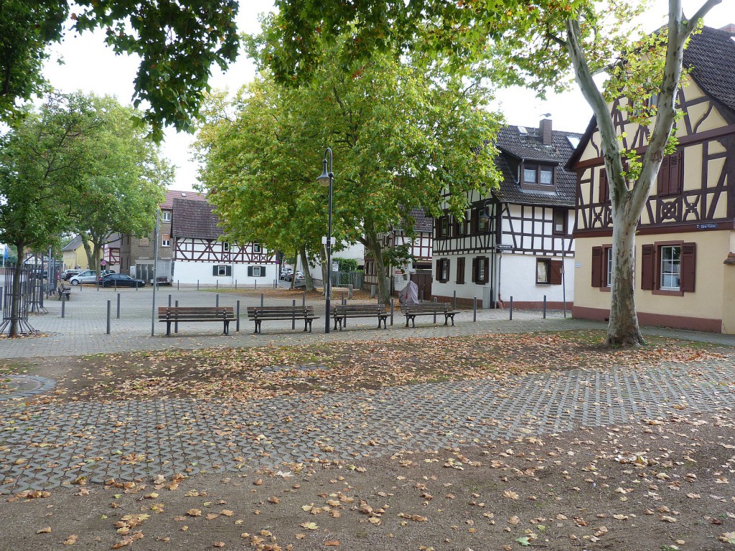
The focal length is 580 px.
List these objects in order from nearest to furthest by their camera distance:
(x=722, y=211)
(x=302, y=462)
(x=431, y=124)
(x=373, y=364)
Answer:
(x=302, y=462), (x=373, y=364), (x=722, y=211), (x=431, y=124)

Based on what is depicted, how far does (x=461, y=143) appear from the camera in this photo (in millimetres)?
25438

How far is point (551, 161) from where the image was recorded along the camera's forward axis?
3091 cm

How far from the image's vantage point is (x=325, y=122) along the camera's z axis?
2542 cm

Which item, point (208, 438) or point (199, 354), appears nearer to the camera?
point (208, 438)

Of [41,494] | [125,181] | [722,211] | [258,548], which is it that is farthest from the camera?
[125,181]

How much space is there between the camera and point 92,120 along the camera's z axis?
53.6ft

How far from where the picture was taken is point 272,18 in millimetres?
23141

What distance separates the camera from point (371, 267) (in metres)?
52.7

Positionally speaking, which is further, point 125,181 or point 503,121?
point 125,181

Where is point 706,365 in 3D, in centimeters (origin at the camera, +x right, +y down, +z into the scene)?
(689, 183, 1177)

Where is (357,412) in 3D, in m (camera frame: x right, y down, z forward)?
(-0.14, 1.82, 7.68)

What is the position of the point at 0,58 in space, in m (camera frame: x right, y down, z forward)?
(-6.00, -3.55, 9.45)

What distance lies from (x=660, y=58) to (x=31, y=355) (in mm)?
16491

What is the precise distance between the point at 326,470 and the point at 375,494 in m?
0.73

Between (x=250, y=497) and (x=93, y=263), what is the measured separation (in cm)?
6417

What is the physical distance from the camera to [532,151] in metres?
31.6

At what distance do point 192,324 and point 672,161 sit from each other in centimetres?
1715

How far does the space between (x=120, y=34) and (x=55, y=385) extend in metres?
5.40

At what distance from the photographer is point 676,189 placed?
19406mm

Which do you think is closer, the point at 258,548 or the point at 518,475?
the point at 258,548

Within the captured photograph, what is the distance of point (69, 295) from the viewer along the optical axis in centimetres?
3294

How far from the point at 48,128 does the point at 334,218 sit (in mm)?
11615
